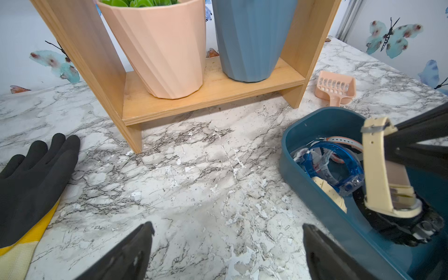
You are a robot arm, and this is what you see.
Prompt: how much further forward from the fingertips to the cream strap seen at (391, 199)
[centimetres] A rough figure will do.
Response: roughly 3 cm

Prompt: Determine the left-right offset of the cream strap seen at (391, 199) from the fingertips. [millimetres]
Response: right 132 mm

